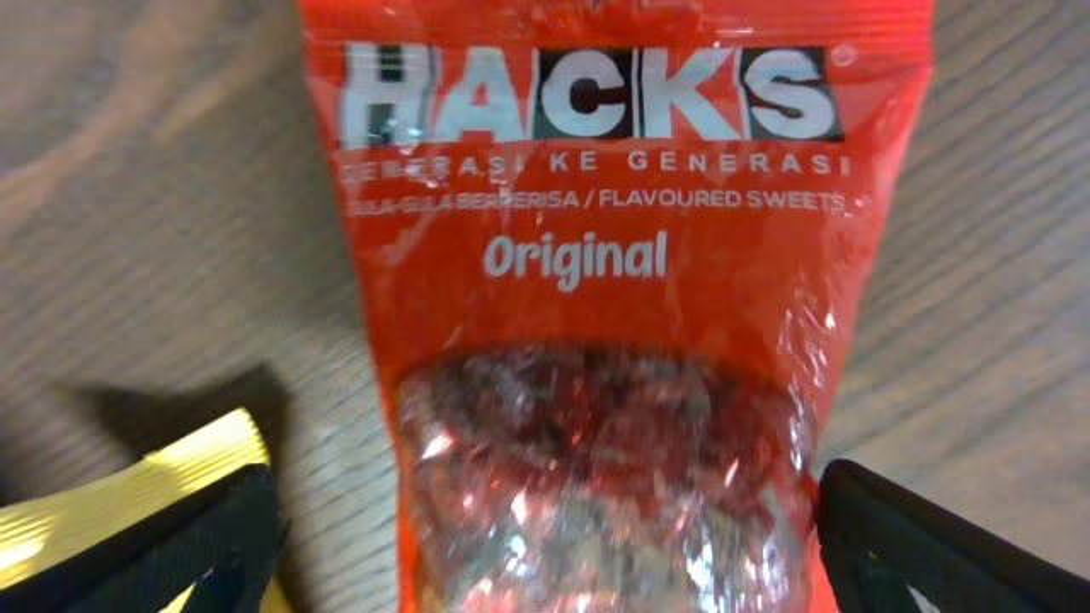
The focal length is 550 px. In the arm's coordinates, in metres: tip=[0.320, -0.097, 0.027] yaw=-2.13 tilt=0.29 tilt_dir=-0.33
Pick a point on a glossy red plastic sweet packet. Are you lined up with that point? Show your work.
Glossy red plastic sweet packet: pixel (615, 160)
Spot straight below the gripper: (538, 506)
Gap right in the image ≈ 0.012 m
Gap up in the image ≈ 0.058 m
Image right, in the arm's axes = (cos(yaw), sin(yaw)) = (cos(-2.13), sin(-2.13)) = (-0.531, -0.848)
Image up, in the arm's axes = (-sin(yaw), cos(yaw)) = (0.848, -0.531)
Move = gap right · image right + gap up · image up = 0.012 · (-0.531, -0.848) + 0.058 · (0.848, -0.531) = (0.043, -0.041) m
New position = tip + move = (0.320, -0.097) + (0.043, -0.041) = (0.363, -0.138) m
Length of the move = √(0.043² + (-0.041)²) = 0.059 m
Lined up (within 0.02 m)? 0.059 ≥ 0.02, so no
